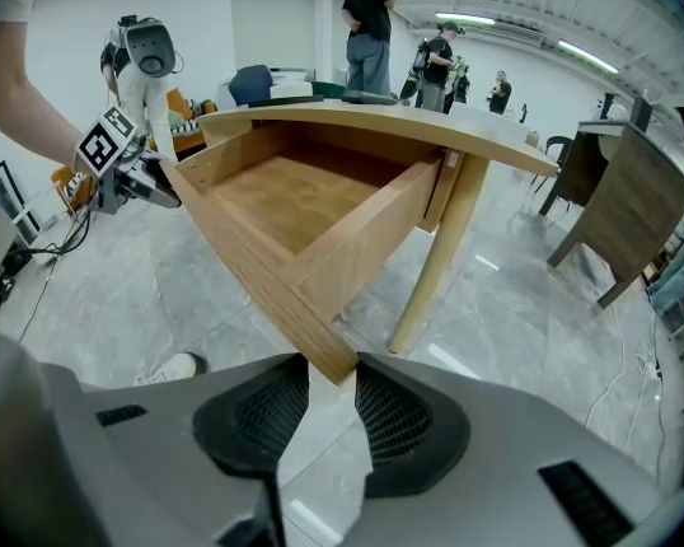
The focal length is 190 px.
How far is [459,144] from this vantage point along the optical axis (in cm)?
12.8

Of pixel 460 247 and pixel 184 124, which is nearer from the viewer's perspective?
pixel 460 247

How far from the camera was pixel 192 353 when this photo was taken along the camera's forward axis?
15.76 inches

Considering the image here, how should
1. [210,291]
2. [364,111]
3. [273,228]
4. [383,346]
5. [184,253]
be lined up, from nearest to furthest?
1. [364,111]
2. [273,228]
3. [383,346]
4. [210,291]
5. [184,253]

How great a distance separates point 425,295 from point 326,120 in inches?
11.91

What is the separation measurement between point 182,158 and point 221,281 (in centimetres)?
208.2

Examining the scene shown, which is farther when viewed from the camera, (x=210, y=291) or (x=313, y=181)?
(x=210, y=291)

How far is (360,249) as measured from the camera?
136mm

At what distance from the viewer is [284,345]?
459 millimetres

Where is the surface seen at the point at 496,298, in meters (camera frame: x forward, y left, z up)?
(0.574, -0.540, -0.093)

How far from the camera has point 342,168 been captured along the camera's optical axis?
294 mm

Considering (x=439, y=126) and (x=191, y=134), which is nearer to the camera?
(x=439, y=126)

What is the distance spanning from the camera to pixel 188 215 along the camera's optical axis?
815mm

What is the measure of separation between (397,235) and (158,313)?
2.382 ft

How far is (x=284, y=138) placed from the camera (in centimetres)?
34.4

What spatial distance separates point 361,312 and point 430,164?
1.396 feet

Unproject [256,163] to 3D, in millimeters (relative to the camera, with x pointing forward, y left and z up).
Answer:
(329, 172, 221)

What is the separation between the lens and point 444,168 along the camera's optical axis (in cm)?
17.9

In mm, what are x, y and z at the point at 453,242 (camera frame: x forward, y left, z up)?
(251, -159, 42)

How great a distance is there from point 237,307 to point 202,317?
0.11m

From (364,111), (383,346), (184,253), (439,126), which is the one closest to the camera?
(439,126)

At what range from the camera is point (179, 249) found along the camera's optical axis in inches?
25.55

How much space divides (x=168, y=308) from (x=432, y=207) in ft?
2.46
